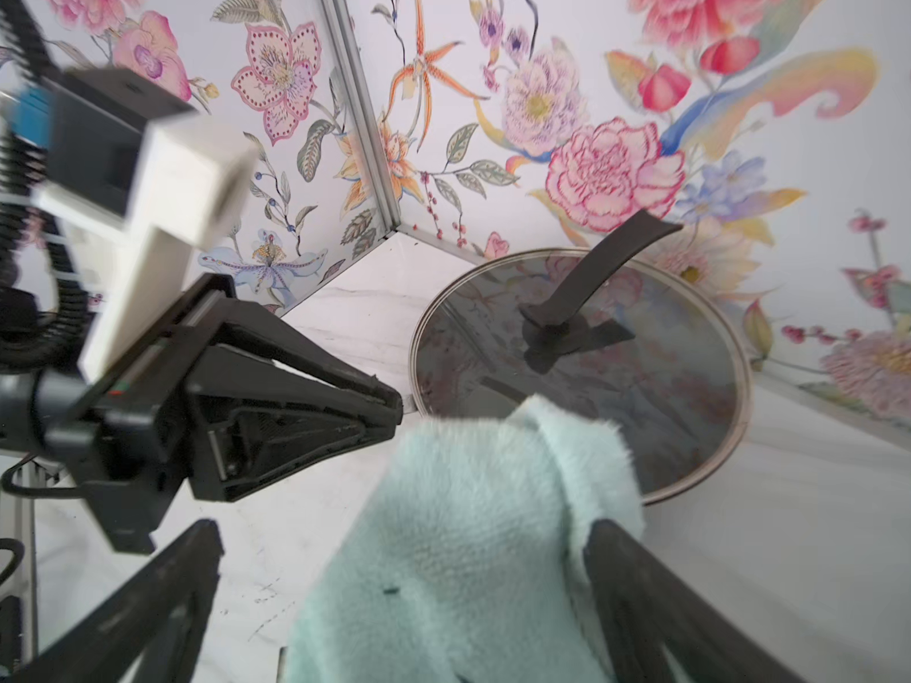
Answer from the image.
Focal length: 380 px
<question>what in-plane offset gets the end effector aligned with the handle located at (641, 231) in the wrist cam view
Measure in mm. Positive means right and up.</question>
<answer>[215, 4]</answer>
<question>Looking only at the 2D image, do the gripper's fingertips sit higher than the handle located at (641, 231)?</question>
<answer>no</answer>
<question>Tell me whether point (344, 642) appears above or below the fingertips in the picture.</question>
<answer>below</answer>
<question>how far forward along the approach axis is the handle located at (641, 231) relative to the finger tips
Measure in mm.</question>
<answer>288</answer>
